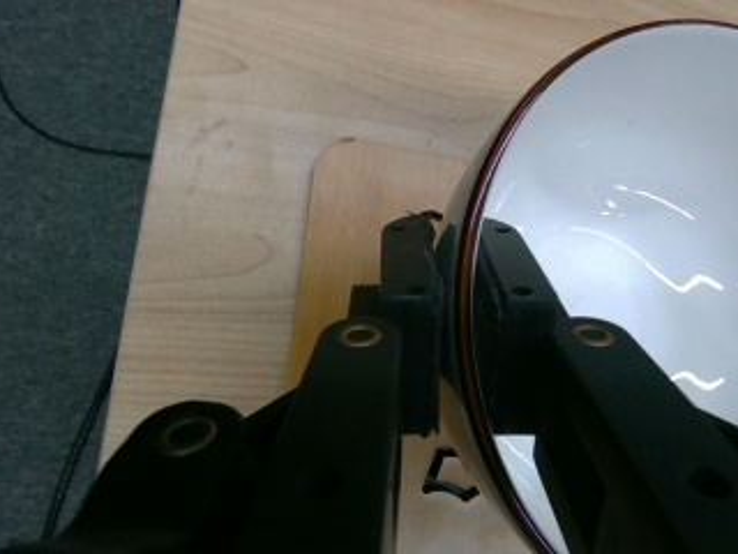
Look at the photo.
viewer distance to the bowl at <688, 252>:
159 mm
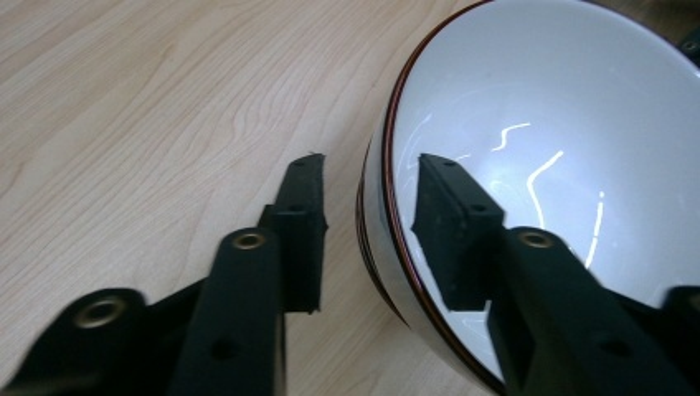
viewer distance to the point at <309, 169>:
103 mm
